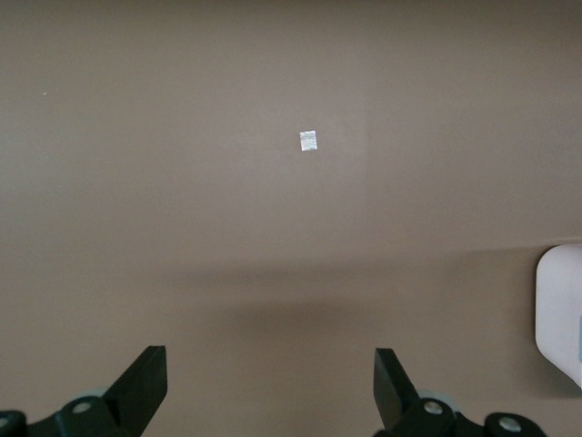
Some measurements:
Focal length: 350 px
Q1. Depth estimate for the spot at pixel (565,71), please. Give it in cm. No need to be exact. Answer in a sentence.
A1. The distance from the camera to the spot at pixel (565,71) is 53 cm.

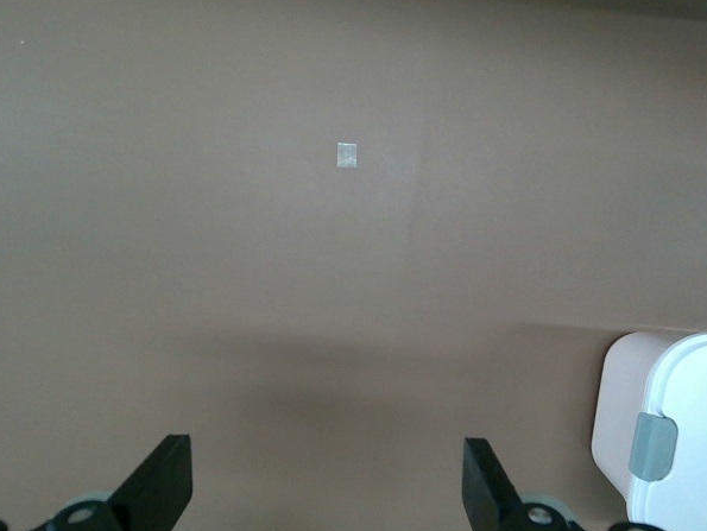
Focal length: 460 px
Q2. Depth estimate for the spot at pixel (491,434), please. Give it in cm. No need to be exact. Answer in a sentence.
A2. The distance from the camera to the spot at pixel (491,434) is 60 cm.

